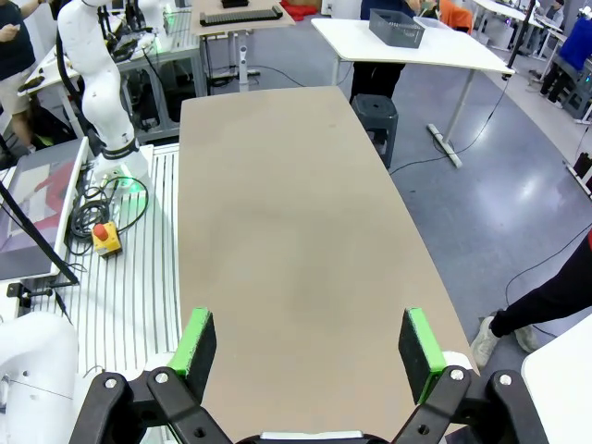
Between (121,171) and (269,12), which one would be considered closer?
(121,171)

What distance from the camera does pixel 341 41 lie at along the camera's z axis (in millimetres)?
1559

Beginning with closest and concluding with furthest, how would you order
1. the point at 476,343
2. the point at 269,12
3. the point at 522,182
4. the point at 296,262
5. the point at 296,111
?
the point at 296,262 < the point at 296,111 < the point at 476,343 < the point at 269,12 < the point at 522,182

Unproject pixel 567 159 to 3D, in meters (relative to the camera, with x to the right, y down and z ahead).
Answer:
(2.763, -0.726, 2.570)

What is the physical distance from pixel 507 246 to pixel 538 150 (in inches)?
57.59

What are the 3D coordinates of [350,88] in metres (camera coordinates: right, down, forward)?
(0.500, -1.349, 2.962)

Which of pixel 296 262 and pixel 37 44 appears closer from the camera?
pixel 296 262

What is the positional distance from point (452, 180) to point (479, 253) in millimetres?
623

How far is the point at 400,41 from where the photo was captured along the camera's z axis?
1543mm

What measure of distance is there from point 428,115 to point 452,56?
1.207 m

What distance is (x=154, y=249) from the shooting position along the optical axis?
92.0 centimetres

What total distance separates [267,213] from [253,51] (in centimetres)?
321.5

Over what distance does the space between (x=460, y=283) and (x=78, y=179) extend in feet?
6.420

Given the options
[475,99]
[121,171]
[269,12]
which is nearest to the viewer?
[121,171]

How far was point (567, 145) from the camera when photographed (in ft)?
8.944

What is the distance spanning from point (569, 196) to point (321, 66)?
272.9cm

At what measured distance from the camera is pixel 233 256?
762mm

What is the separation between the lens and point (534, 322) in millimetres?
1208

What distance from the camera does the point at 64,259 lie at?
2.792 ft

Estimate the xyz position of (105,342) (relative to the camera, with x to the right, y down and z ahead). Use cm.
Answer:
(-50.3, 29.5, 74.5)

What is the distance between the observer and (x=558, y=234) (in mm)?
2001

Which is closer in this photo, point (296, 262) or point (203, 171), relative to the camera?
point (296, 262)

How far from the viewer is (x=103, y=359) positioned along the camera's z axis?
718 millimetres
